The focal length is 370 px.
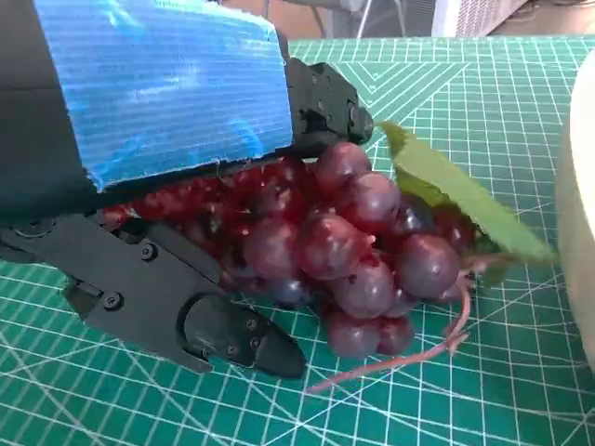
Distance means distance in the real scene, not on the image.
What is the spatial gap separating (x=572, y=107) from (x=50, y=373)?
0.669 feet

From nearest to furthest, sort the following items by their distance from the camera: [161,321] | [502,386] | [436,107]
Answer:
[161,321] → [502,386] → [436,107]

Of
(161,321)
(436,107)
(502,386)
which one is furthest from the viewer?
(436,107)

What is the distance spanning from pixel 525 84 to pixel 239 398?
0.825 feet

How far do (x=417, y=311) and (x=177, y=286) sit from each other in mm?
92

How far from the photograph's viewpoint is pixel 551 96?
0.222 m

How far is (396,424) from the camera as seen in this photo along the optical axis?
0.113m

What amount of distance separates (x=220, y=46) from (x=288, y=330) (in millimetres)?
103

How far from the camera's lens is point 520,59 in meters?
0.256

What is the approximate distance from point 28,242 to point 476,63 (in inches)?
11.41

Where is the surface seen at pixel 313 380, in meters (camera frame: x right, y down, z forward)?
(0.006, 0.054, 0.125)

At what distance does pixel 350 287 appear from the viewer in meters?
0.101

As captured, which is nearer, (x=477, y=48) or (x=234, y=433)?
(x=234, y=433)

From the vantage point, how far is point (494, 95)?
0.757ft

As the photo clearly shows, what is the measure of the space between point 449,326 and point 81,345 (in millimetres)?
144

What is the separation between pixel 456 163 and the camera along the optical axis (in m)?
0.191

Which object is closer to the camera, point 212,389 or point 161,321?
point 161,321

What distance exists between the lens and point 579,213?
0.090 meters

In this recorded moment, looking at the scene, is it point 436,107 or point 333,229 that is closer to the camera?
point 333,229

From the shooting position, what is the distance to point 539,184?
0.572 feet

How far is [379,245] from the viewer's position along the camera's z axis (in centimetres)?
11.0

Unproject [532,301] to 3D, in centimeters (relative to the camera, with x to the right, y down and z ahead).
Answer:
(8.8, 2.8, 13.5)

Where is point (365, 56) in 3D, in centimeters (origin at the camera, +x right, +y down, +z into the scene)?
(5.6, -13.6, 29.1)
